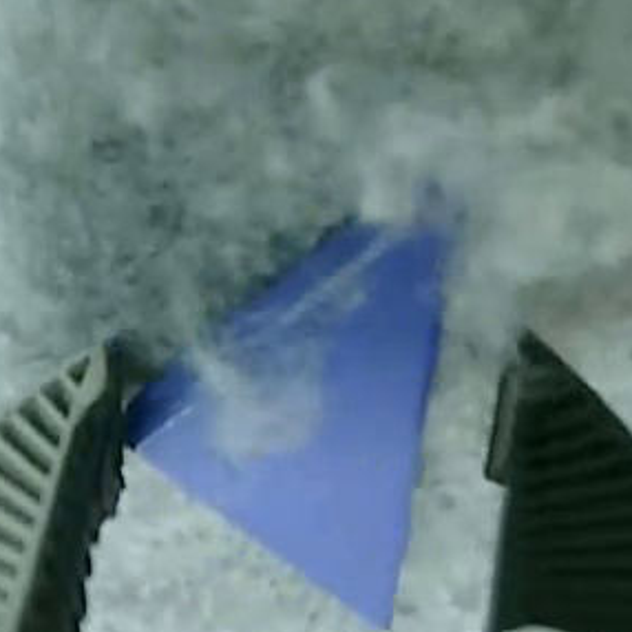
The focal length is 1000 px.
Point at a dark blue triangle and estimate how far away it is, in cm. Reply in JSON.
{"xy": [328, 418], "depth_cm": 12.1}
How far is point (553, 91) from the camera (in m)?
0.109
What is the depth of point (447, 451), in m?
0.134
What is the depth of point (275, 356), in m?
0.120
